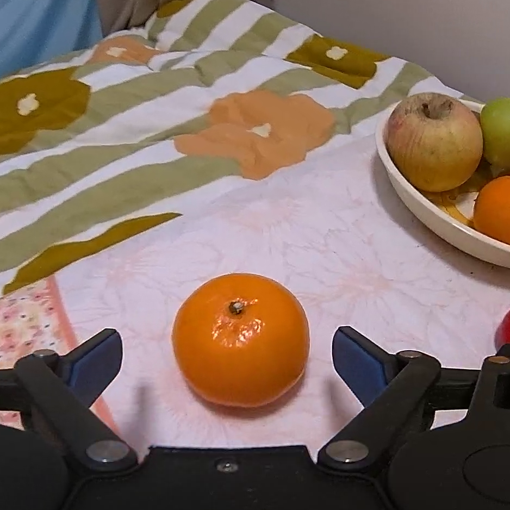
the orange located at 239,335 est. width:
0.058 m
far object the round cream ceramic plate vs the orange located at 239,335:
the round cream ceramic plate
